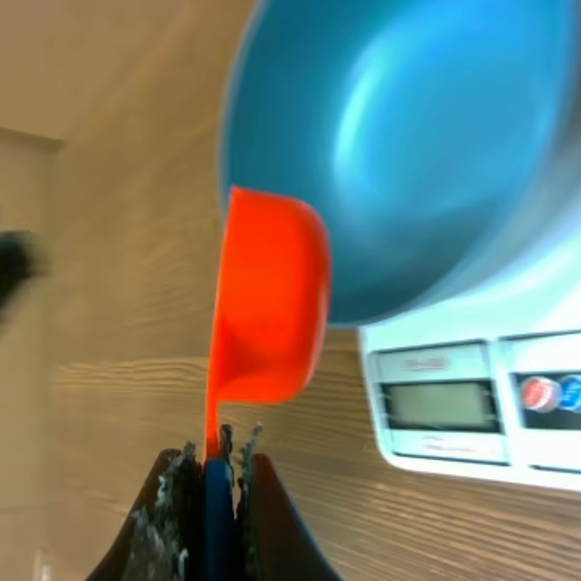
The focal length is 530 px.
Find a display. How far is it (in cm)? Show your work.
Location: (447, 405)
Edge pixels: (438, 383), (438, 426)
Apparent span = 426 - 383 = 43 px
Actual span: about 2.1 cm
Distance from the camera = focal length * actual span / apparent span = 530 * 2.1 / 43 = 25.9 cm
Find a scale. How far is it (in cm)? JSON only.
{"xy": [557, 378], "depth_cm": 20.6}
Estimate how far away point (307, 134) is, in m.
0.275
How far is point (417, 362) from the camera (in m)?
0.258
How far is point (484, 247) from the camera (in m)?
0.147
